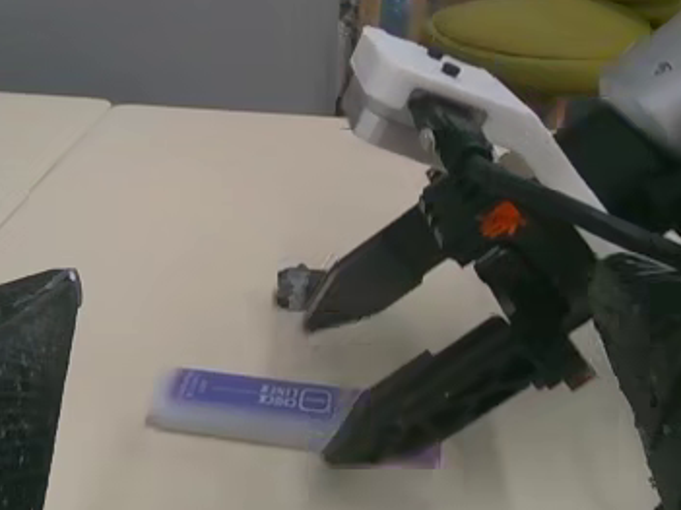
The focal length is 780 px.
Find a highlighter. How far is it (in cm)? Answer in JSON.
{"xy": [239, 398], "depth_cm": 30.6}
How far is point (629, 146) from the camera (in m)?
0.24
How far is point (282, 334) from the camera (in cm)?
36.0
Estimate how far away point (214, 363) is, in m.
0.34
